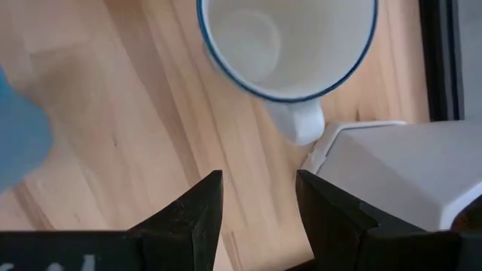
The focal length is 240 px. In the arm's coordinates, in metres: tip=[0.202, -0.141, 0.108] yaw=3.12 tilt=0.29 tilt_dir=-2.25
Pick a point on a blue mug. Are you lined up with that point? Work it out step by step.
Blue mug: at (25, 135)
Where the gripper would land: (226, 139)
Offset right in the image: about -0.155 m
Offset up in the image: about 0.008 m
Image right, in the arm's axes = (cos(yaw), sin(yaw)) = (cos(3.12), sin(3.12)) = (-1.000, 0.022)
Image up, in the arm's axes = (-sin(yaw), cos(yaw)) = (-0.022, -1.000)
Move = offset right * image right + offset up * image up = -0.155 * (-1.000, 0.022) + 0.008 * (-0.022, -1.000) = (0.155, -0.011) m
Goal = tip + move = (0.202, -0.141) + (0.155, -0.011) = (0.357, -0.152) m
Distance to move = sqrt(0.155^2 + (-0.011)^2) = 0.155 m
Lined up (within 0.02 m)? 0.155 >= 0.02, so no
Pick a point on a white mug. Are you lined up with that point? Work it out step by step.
White mug: at (288, 45)
Where the gripper would land: (226, 139)
Offset right in the image: about 0.054 m
Offset up in the image: about 0.084 m
Image right, in the arm's axes = (cos(yaw), sin(yaw)) = (cos(3.12), sin(3.12)) = (-1.000, 0.022)
Image up, in the arm's axes = (-sin(yaw), cos(yaw)) = (-0.022, -1.000)
Move = offset right * image right + offset up * image up = 0.054 * (-1.000, 0.022) + 0.084 * (-0.022, -1.000) = (-0.056, -0.083) m
Goal = tip + move = (0.202, -0.141) + (-0.056, -0.083) = (0.146, -0.224) m
Distance to move = sqrt((-0.056)^2 + (-0.083)^2) = 0.100 m
Lined up (within 0.02 m)? 0.100 >= 0.02, so no
